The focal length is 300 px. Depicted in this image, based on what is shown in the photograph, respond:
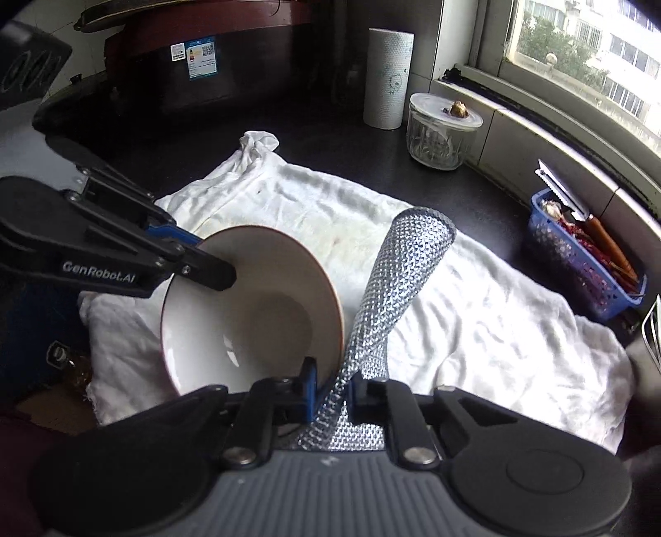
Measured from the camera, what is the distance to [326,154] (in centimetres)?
39.5

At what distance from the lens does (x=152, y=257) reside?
0.112 metres

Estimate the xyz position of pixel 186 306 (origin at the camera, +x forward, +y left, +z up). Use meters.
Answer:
(0.149, 0.075, -0.008)

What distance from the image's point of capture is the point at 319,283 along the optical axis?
0.454 feet

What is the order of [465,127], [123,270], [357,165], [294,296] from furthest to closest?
[357,165]
[465,127]
[294,296]
[123,270]

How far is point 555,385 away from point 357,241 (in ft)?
0.727

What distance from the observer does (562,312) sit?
0.224 meters

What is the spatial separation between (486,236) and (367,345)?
25.7cm

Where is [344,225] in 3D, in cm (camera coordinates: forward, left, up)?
(30.0, -1.4, 6.6)

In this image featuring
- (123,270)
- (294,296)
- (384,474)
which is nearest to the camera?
(384,474)

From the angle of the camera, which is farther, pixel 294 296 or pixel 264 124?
pixel 264 124

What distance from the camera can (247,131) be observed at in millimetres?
406

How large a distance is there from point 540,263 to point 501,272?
0.071 metres

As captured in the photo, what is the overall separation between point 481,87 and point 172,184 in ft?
1.584

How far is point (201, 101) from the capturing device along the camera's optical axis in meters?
0.392

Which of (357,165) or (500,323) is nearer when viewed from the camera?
(500,323)

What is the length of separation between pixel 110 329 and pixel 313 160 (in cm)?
31.5

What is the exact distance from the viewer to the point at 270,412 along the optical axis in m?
0.074

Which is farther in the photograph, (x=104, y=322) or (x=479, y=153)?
(x=479, y=153)

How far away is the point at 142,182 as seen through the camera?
0.352m

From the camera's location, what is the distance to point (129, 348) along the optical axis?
0.208 metres

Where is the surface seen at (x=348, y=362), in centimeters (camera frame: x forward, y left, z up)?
(11.5, -0.7, -2.7)

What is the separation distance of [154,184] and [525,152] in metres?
0.497
